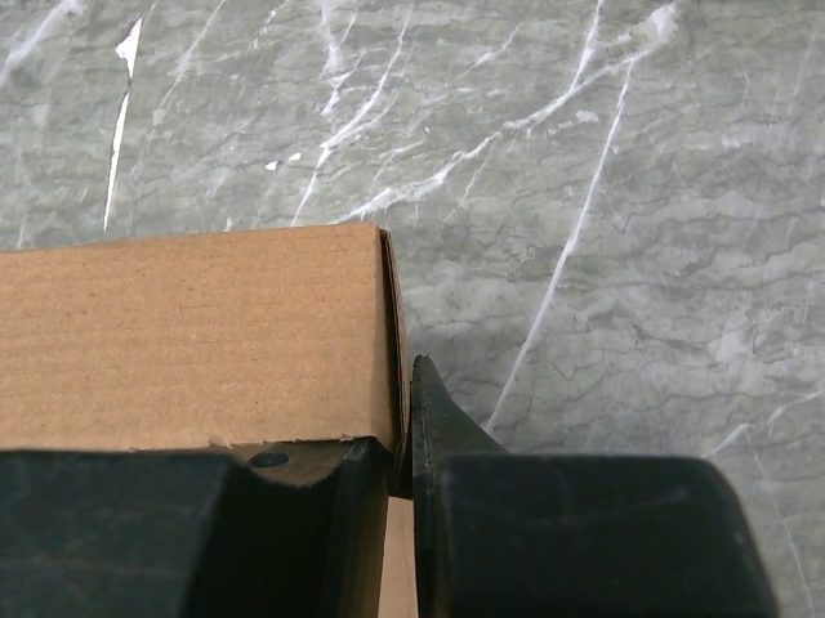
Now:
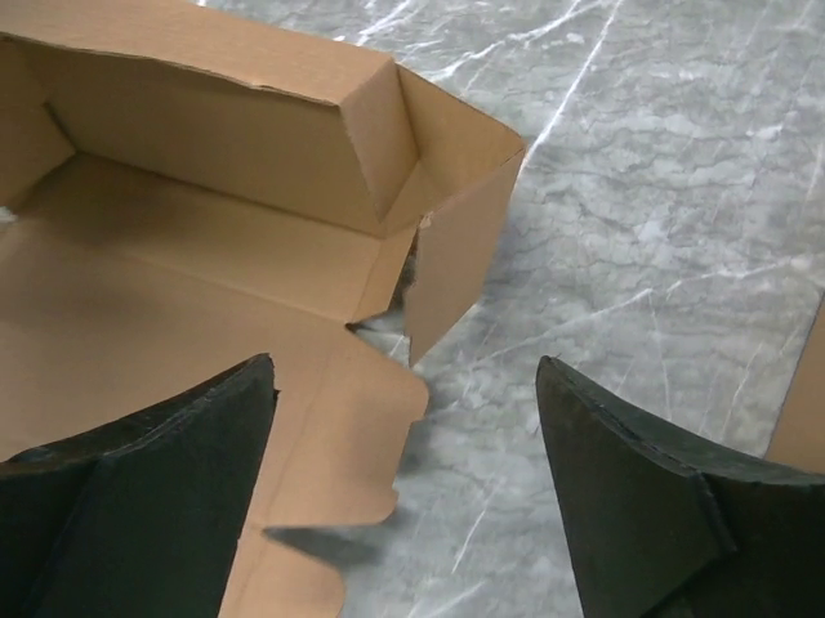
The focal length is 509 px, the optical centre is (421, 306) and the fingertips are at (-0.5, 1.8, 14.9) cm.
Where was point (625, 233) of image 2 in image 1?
[699, 355]
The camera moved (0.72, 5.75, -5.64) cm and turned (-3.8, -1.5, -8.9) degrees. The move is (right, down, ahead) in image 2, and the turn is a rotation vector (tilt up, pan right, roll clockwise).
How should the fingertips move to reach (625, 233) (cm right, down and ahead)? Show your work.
In image 1: (699, 355)
Lens distortion: small
With the camera's turn undone = (699, 355) rotated by (3.8, 1.5, 8.9) degrees = (706, 365)
Disparity in y = 365 - 233 = 132 px
Pixels from centre = 365 - 306 = 59 px
Depth = (focal length · move down - pixels from centre · move ahead) / disparity = (509 · 5.75 - 59 · (-5.64)) / 132 = (2926.75 - (-332.76)) / 132 = 3259.51 / 132 = 24.7 cm
Right of the camera = (x - centre x) · depth / focal length = (625 - 421) · 24.7 / 509 = 9.9 cm
Down from the camera = (y - centre y) · depth / focal length = (233 - 306) · 24.7 / 509 = -3.5 cm
From the fingertips = (right, down, depth) - fingertips = (9.9, -3.5, 24.7) - (-0.5, 1.8, 14.9) = (10.4, -5.3, 9.8) cm
Between the fingers? no
